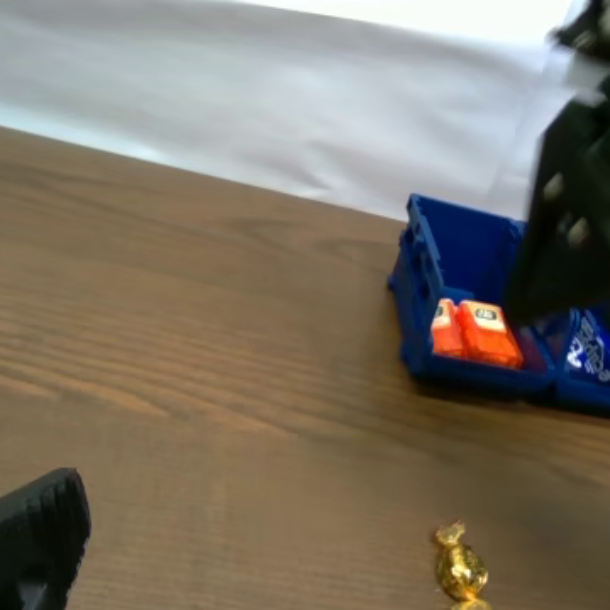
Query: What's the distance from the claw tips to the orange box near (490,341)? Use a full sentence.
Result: From the fingertips, the distance to the orange box near (490,341) comes to 32.7 centimeters.
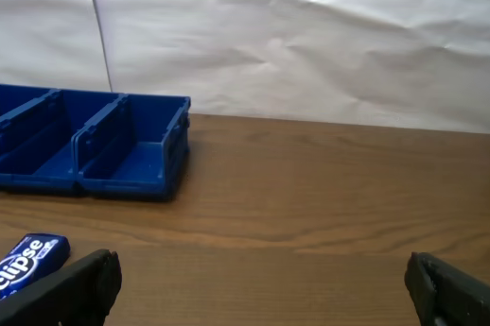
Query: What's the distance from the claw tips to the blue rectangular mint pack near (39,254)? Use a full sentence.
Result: From the fingertips, the distance to the blue rectangular mint pack near (39,254) comes to 26.6 centimeters.
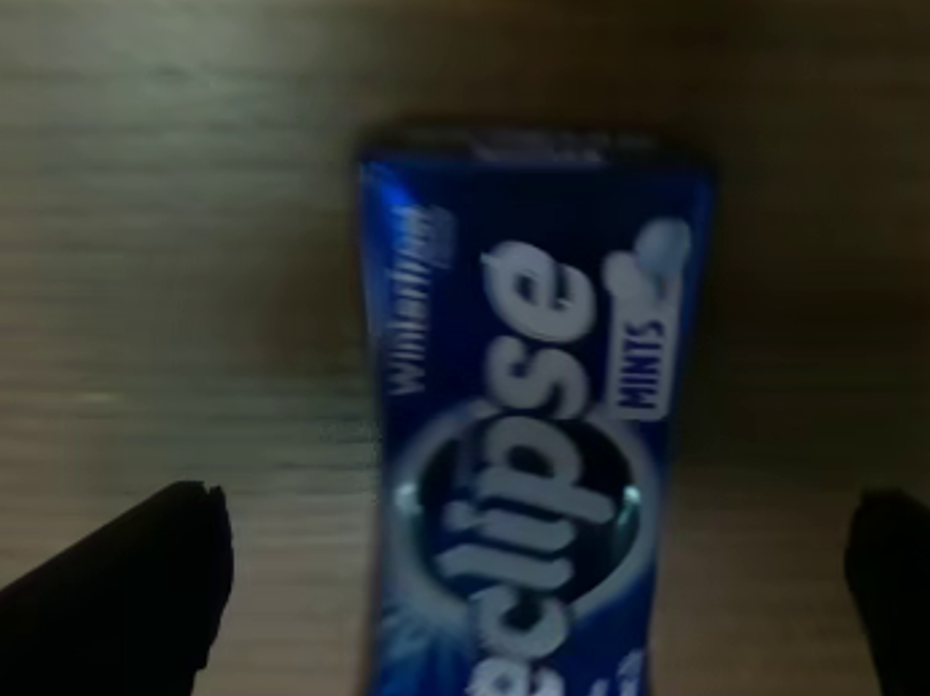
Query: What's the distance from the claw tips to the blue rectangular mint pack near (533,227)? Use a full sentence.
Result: From the fingertips, the distance to the blue rectangular mint pack near (533,227) comes to 3.1 centimeters.
